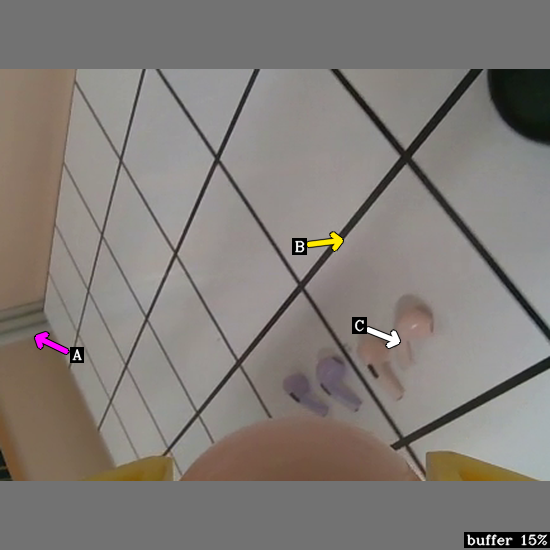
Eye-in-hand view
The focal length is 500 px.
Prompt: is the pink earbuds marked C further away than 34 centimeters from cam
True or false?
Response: false

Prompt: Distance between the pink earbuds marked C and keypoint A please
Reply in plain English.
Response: It's about 70.3 centimeters.

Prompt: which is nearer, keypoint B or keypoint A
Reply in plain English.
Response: Keypoint B is closest.

